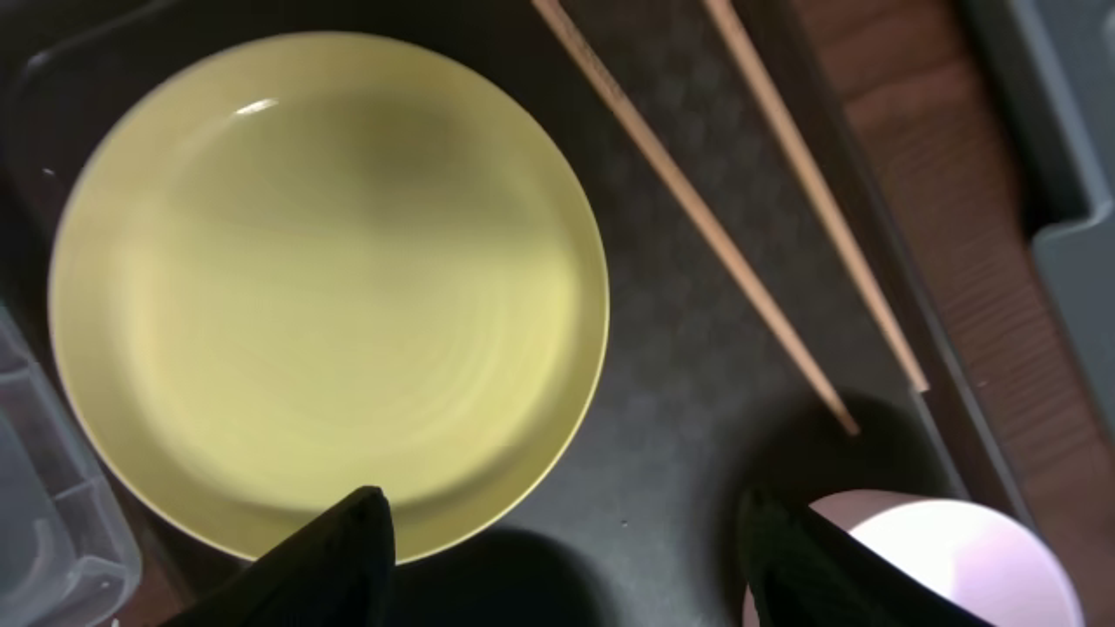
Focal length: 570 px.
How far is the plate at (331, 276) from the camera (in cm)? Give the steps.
Actual size: about 18.5 cm
Edge pixels: (51, 290), (607, 302)
Size in the image = sqrt((607 - 51)^2 + (302 - 290)^2) = 556 px
Distance = focal length * actual size / size in the image = 570 * 18.5 / 556 = 19.0 cm
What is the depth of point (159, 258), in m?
0.198
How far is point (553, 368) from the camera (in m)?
0.216
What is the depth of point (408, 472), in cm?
21.5
